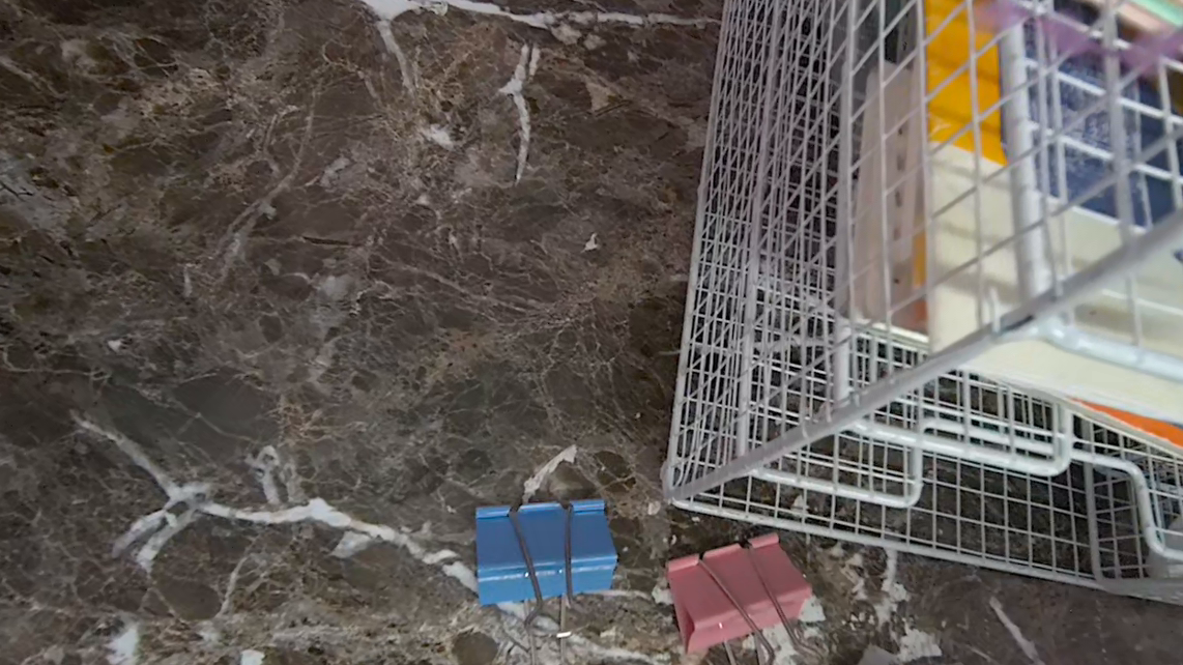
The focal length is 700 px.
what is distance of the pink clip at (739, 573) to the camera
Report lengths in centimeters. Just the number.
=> 28.1
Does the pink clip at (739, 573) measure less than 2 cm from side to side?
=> no
